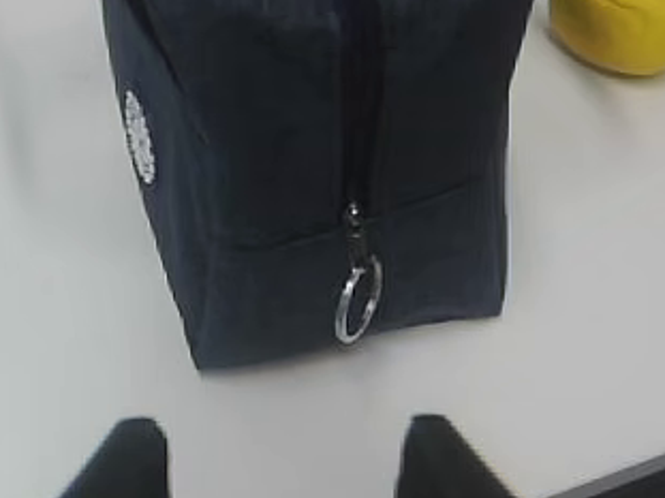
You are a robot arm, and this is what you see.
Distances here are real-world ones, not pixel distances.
Query: Measure the point at (306, 206) to the point at (651, 417), straight line.
Result: The direct distance between the point at (306, 206) and the point at (651, 417) works out to 14.1 centimeters.
Query: Tell me how far into the scene the point at (146, 253) sits, measured from the camera.
Result: The distance from the camera to the point at (146, 253) is 38.5 centimeters.
Query: is the point at (306, 206) further away than 10 centimeters from cam
(yes/no)
Result: Yes.
Query: what depth is the point at (651, 417) at
Result: The scene depth at the point at (651, 417) is 35.5 centimeters.
Query: What's the depth of the point at (311, 193) in this frame?
Result: The camera is separated from the point at (311, 193) by 29.3 centimeters.
Query: Quick sanity check: the point at (272, 86) more than 40 centimeters out from the camera? (yes/no)
Result: No.
